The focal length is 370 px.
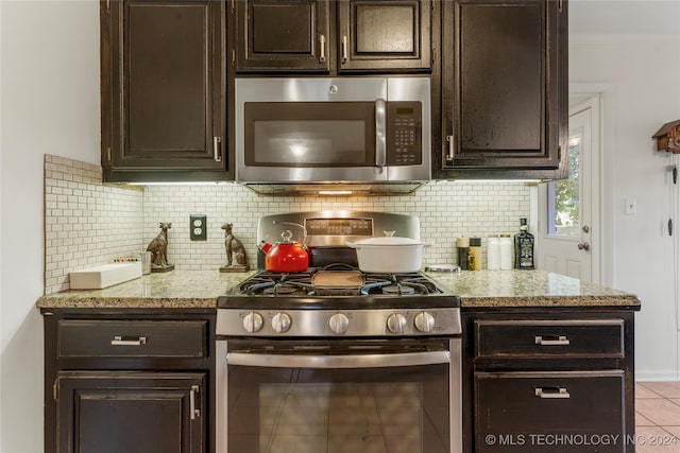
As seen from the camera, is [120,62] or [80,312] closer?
[80,312]

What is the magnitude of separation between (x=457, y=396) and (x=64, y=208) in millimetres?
1642

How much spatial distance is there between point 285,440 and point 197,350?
0.44 metres

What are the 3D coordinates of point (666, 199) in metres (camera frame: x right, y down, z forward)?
(2.47, -0.20, 2.78)

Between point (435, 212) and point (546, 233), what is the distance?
222 centimetres

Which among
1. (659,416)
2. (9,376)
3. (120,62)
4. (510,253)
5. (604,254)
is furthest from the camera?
(604,254)

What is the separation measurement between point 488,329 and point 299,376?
0.68 meters

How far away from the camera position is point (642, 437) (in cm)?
209

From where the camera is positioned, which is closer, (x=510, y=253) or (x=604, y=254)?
(x=510, y=253)

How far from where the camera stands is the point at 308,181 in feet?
5.20

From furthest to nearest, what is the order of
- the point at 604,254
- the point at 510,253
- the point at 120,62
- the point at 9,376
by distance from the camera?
1. the point at 604,254
2. the point at 510,253
3. the point at 120,62
4. the point at 9,376

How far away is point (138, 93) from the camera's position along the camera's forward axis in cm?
158

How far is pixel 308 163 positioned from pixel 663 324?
3047 mm

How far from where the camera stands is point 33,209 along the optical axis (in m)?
1.32

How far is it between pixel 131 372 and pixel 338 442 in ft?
2.52

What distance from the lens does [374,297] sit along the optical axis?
129cm

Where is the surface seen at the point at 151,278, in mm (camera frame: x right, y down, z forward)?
(-890, 246, 1738)

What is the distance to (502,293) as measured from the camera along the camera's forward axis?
53.9 inches

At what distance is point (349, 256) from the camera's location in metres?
1.88

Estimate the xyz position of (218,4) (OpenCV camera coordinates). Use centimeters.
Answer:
(-52, -96, 158)

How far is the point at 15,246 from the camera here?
49.2 inches

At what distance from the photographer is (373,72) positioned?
5.25 feet

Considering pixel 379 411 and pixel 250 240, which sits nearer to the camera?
pixel 379 411
